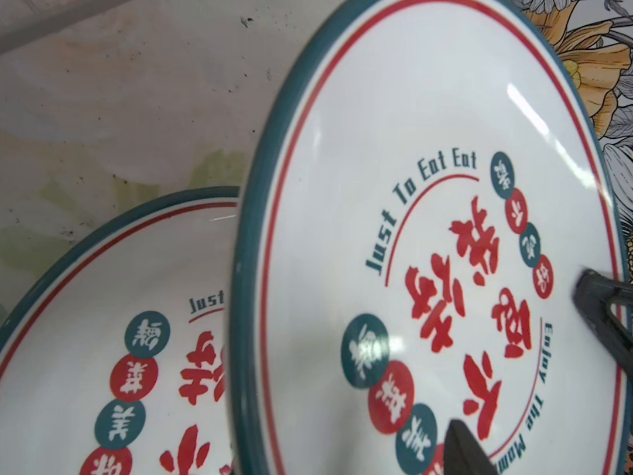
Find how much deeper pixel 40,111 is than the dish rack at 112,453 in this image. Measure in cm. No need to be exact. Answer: Dish rack not visible.
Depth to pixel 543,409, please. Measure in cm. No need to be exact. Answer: 15cm.
